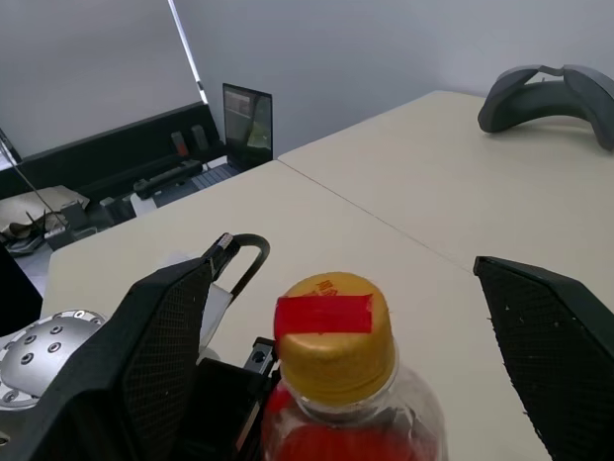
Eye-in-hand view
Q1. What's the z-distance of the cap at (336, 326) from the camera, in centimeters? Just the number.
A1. 8.7

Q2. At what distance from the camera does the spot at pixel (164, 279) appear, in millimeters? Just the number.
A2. 78

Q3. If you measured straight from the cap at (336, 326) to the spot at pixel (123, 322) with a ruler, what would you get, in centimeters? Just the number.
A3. 4.4

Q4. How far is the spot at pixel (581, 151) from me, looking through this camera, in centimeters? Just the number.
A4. 46.8

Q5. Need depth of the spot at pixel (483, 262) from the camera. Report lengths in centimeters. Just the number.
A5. 9.7

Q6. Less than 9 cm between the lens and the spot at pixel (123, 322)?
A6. yes

